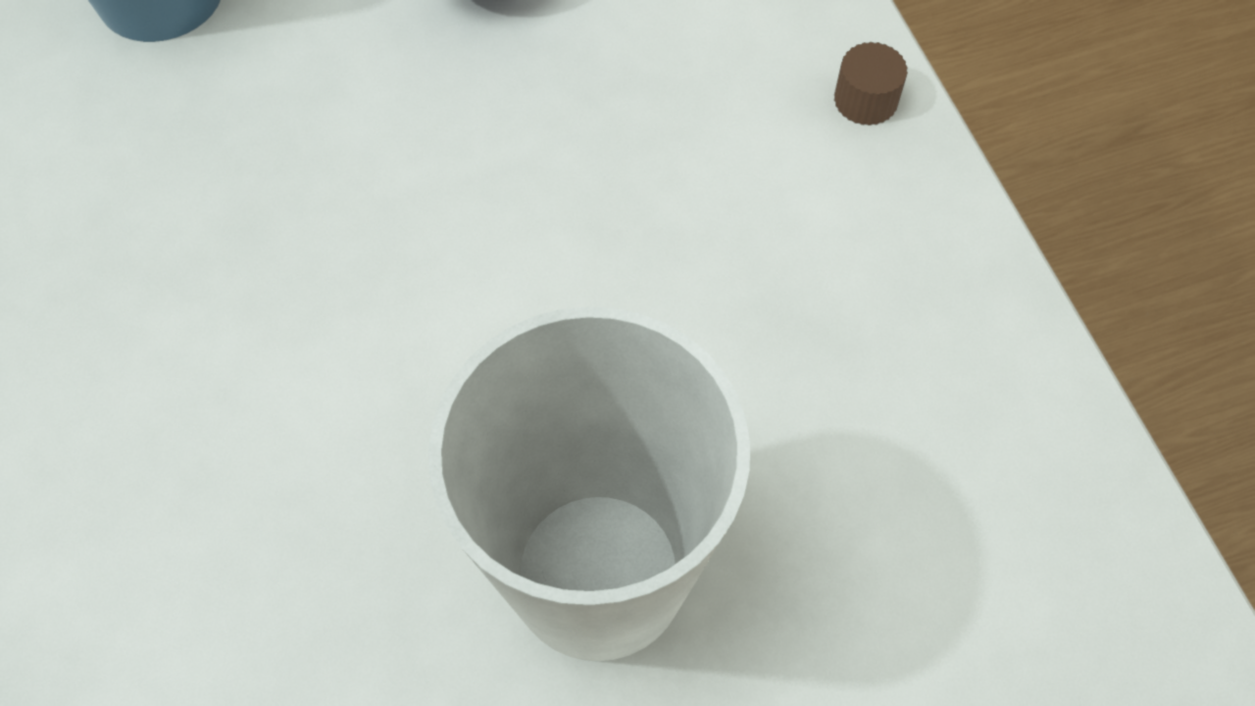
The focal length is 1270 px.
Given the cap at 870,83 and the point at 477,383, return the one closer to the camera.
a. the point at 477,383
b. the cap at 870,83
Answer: a
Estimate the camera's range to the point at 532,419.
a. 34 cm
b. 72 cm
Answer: a
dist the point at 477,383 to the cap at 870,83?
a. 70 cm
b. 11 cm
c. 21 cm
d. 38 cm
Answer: c
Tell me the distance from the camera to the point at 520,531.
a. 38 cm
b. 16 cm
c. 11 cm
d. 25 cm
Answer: a
